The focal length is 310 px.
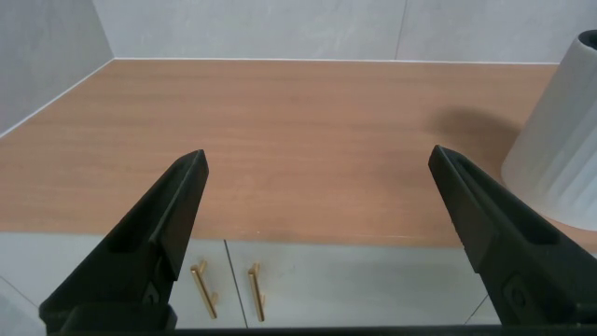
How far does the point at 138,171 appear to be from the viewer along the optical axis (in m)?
0.462

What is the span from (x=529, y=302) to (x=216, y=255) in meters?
0.382

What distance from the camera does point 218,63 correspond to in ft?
2.654

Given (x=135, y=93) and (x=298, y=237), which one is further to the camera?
(x=135, y=93)

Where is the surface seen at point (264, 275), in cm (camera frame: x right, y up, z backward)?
(-5.1, -15.6, -44.5)

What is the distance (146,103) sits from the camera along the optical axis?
633 millimetres

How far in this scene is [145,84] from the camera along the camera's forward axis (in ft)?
2.302

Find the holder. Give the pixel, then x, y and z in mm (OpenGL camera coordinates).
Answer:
[560,131], at (311, 47, -352)

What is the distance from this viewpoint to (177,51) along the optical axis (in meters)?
0.821

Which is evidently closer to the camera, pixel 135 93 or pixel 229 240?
pixel 229 240

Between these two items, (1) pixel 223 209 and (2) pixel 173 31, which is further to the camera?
(2) pixel 173 31

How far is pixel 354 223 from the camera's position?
38.5 centimetres

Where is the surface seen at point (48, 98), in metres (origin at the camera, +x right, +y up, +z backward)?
(-0.540, 0.155, -0.635)

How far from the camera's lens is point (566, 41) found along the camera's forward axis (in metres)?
0.787

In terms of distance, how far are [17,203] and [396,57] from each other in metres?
0.859

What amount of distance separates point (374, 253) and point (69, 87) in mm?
760

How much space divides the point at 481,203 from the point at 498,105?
26.52 inches

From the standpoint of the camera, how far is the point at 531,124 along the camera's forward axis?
1.309 ft
